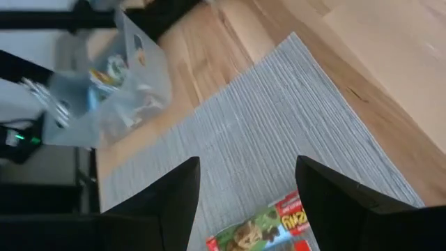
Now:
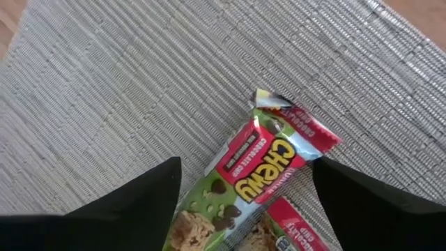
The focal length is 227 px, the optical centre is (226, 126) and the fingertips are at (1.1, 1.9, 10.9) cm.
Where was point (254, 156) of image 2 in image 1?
[297, 206]
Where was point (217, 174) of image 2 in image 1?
[274, 208]
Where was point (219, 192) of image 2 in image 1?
[272, 217]
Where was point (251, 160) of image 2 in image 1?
[295, 207]
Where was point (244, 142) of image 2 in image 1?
[293, 197]
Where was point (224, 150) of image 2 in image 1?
[281, 198]
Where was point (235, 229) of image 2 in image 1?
[272, 244]
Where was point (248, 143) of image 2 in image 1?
[295, 198]
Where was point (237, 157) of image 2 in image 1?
[288, 203]
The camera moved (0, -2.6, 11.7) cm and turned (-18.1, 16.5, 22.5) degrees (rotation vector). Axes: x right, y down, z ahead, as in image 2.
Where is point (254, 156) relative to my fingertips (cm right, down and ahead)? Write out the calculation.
Match in image 1: (297, 206)
Lens distortion: small
Corrected for the turn = (297, 206) rotated by (18.1, -16.5, -22.5) degrees = (238, 113)
Shift in y = 113 - 156 = -43 px
Pixels from centre = 113 - 126 = -13 px
Depth = (focal length × move down - pixels from centre × move ahead) / shift = (227 × (-2.6) - (-13) × 11.7) / (-43) = (-590.2 - (-152.1)) / (-43) = -438.1 / (-43) = 10.2 cm
Right of the camera = (x - centre x) × depth / focal length = (254 - 226) × 10.2 / 227 = 1.3 cm
Down from the camera = (y - centre y) × depth / focal length = (156 - 126) × 10.2 / 227 = 1.3 cm
From the fingertips = (right, down, depth) - fingertips = (1.3, 1.3, 10.2) - (1.1, 1.9, 10.9) = (0.2, -0.6, -0.7) cm
Between the fingers? yes
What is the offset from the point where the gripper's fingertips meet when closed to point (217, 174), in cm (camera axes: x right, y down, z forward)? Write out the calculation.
Match in image 1: (274, 208)
Lens distortion: small
Corrected for the turn = (274, 208) rotated by (18.1, -16.5, -22.5) degrees = (220, 123)
Shift in y = 123 - 174 = -51 px
Pixels from centre = 123 - 126 = -3 px
Depth = (focal length × move down - pixels from centre × move ahead) / shift = (227 × (-2.6) - (-3) × 11.7) / (-51) = (-590.2 - (-35.1)) / (-51) = -555.1 / (-51) = 10.9 cm
Right of the camera = (x - centre x) × depth / focal length = (217 - 226) × 10.9 / 227 = -0.4 cm
Down from the camera = (y - centre y) × depth / focal length = (174 - 126) × 10.9 / 227 = 2.3 cm
From the fingertips = (right, down, depth) - fingertips = (-0.4, 2.3, 10.9) - (1.1, 1.9, 10.9) = (-1.5, 0.4, 0.0) cm
Between the fingers? yes
